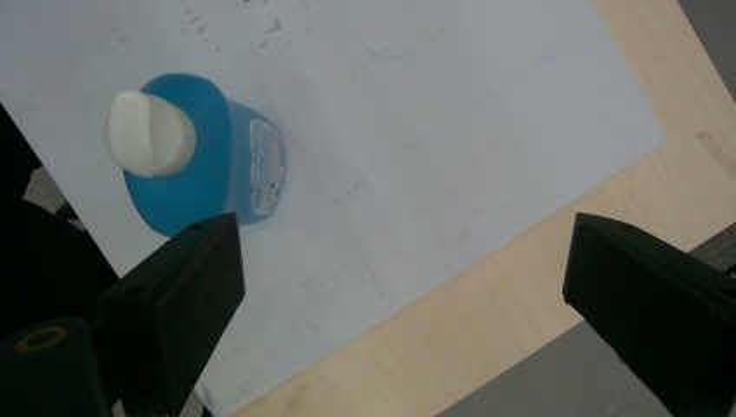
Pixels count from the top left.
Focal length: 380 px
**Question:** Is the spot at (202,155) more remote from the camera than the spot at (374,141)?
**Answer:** no

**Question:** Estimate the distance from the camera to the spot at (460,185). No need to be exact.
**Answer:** 35 centimetres

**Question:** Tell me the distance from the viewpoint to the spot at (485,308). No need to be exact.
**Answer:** 37 centimetres

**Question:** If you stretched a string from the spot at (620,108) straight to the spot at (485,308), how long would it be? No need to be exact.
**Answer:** 23 centimetres

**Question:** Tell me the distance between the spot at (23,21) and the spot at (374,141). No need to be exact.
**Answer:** 33 centimetres

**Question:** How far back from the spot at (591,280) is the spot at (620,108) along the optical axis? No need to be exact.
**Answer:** 27 centimetres

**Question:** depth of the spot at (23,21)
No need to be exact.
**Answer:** 33 centimetres

